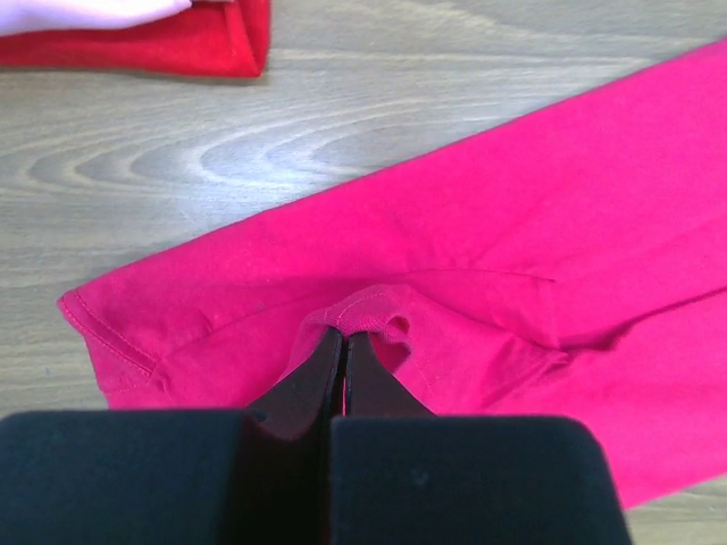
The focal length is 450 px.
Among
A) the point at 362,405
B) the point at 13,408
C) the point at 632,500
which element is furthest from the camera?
the point at 632,500

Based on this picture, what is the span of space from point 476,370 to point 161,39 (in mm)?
221

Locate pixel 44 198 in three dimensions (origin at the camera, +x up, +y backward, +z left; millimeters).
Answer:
(41, -227, 166)

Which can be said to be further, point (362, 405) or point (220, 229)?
point (220, 229)

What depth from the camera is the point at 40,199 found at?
0.227 meters

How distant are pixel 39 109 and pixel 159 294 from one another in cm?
11.0

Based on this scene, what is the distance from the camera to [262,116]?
0.740 feet

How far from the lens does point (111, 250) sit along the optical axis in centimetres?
23.3

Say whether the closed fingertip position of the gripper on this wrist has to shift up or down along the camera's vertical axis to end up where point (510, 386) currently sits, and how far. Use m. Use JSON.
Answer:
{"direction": "down", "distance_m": 0.041}

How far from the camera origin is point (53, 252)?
0.232 m

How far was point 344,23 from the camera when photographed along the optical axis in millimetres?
220

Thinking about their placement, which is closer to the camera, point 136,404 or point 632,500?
point 136,404

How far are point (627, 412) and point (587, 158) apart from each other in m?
0.148

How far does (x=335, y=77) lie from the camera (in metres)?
0.224

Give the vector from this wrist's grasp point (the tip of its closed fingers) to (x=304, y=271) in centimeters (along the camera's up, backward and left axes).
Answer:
(2.2, -8.2, 2.6)

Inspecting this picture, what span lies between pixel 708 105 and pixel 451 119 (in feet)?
0.441

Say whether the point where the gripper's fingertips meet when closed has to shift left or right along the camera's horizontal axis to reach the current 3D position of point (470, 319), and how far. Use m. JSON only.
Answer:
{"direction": "right", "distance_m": 0.063}

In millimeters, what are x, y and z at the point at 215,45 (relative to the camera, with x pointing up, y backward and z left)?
(104, -198, 68)

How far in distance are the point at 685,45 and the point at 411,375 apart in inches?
8.80

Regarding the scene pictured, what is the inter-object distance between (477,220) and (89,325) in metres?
0.201

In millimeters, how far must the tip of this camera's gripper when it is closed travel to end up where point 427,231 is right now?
102

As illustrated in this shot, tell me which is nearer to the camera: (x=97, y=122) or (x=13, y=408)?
(x=97, y=122)

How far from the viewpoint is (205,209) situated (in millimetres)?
232

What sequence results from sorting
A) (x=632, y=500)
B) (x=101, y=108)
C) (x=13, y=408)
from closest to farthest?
(x=101, y=108), (x=13, y=408), (x=632, y=500)

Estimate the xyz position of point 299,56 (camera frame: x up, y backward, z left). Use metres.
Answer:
(0.111, -0.222, 0.034)

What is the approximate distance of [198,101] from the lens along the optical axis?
223mm

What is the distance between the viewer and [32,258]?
23.2cm
